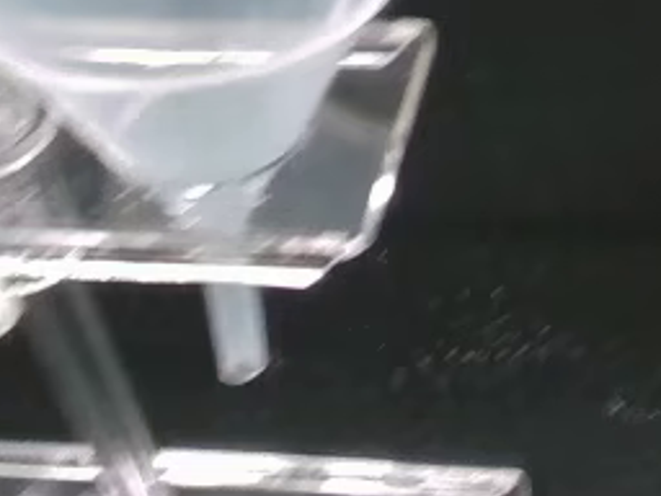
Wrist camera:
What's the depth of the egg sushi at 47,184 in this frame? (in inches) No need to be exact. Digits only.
Not visible
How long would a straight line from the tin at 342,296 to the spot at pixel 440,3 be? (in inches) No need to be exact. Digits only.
Not visible
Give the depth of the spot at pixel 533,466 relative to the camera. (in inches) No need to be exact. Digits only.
19
